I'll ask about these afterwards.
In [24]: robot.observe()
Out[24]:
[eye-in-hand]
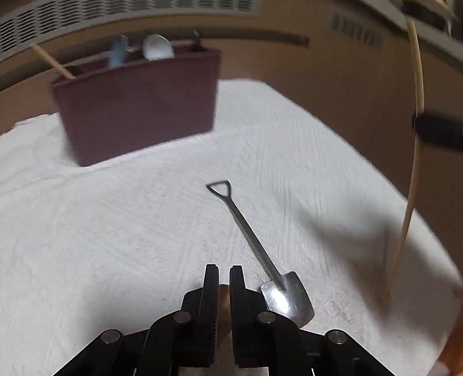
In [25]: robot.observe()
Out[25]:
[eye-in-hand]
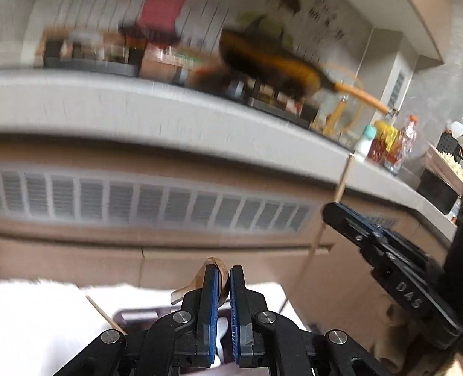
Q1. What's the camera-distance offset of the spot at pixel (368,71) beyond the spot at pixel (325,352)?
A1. 82.1 cm.

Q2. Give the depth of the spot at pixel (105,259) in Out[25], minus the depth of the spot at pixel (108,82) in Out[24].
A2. 11.5 cm.

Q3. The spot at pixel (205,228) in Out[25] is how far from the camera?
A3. 33.2 cm.

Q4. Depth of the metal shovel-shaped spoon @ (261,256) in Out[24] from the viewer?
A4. 17.4 cm.

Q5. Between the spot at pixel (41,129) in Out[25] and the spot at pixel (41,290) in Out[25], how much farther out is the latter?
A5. 9.3 cm.

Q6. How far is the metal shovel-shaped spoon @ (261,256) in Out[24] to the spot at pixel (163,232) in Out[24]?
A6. 8.1 cm.

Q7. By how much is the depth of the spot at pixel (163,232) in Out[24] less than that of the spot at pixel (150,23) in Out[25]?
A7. 39.0 cm.

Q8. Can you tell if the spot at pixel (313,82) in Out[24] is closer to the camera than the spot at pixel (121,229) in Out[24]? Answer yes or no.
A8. No.

